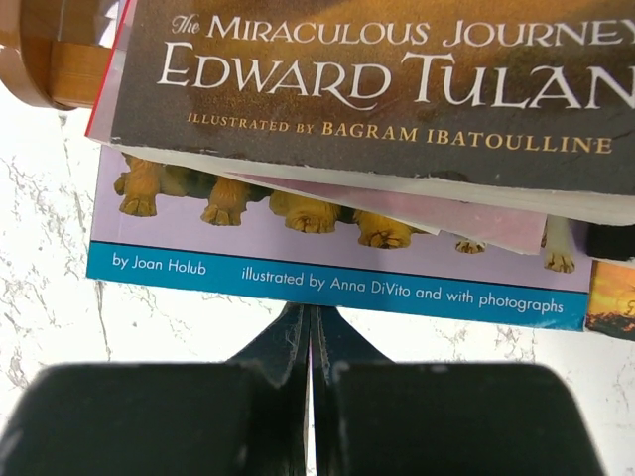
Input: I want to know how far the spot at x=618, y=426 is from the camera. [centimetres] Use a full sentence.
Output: From where the picture was taken, the spot at x=618, y=426 is about 29.3cm away.
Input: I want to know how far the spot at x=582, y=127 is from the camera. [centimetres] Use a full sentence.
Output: From where the picture was taken, the spot at x=582, y=127 is about 6.8cm away.
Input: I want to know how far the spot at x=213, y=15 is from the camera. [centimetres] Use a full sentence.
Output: From where the picture was taken, the spot at x=213, y=15 is about 8.6cm away.
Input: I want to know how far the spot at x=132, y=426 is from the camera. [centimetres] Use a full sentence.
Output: From where the picture was taken, the spot at x=132, y=426 is about 3.1cm away.
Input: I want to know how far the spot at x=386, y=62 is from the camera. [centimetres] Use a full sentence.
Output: From where the picture was taken, the spot at x=386, y=62 is about 7.8cm away.
